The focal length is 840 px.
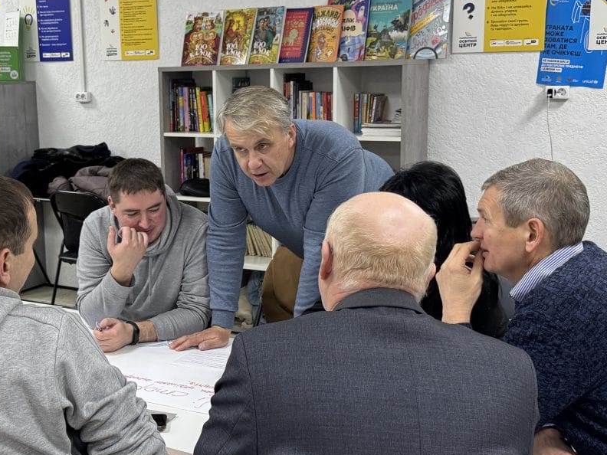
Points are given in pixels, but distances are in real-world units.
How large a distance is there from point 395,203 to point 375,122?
349 cm

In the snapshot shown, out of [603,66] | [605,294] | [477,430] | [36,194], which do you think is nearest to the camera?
[477,430]

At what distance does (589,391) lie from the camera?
1.65 metres

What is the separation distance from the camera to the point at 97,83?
19.0 feet

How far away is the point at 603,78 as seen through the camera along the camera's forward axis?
450cm

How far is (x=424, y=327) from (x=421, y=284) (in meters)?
0.11

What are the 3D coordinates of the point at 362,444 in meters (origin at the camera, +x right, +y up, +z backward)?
(0.08, -0.30, -1.16)

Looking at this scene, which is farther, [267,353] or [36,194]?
[36,194]

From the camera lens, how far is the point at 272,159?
8.69 ft

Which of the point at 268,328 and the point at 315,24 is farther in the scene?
the point at 315,24

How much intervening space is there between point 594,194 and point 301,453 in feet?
12.4

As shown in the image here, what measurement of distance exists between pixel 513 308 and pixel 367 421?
126cm

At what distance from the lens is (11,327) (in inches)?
53.4

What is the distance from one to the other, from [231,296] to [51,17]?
3860mm

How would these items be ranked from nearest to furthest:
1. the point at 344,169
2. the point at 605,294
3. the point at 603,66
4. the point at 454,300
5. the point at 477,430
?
1. the point at 477,430
2. the point at 605,294
3. the point at 454,300
4. the point at 344,169
5. the point at 603,66

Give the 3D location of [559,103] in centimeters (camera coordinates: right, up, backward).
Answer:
(131, 64, -460)

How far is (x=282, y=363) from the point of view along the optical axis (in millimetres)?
1209

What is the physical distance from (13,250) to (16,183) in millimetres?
186

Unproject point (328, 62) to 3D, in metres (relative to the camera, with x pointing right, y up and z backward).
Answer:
(0.13, 0.91, -4.74)

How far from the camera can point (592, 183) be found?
4.60m

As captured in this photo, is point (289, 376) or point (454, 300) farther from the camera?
point (454, 300)

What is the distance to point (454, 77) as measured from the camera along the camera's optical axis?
4.78m

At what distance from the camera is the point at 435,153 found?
491cm
